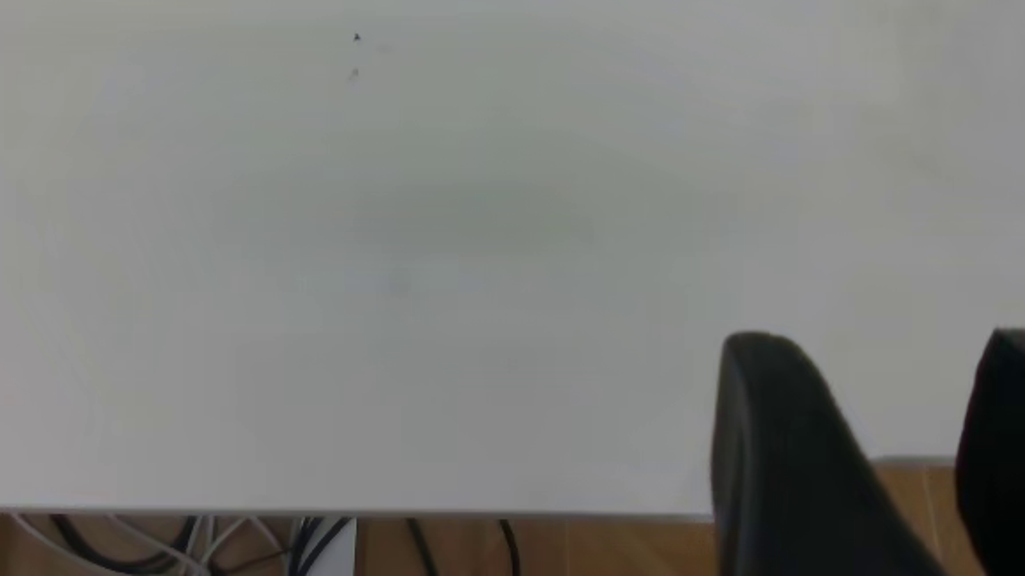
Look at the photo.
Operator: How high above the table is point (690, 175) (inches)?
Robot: 0 in
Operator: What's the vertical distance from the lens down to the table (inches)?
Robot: 19 in
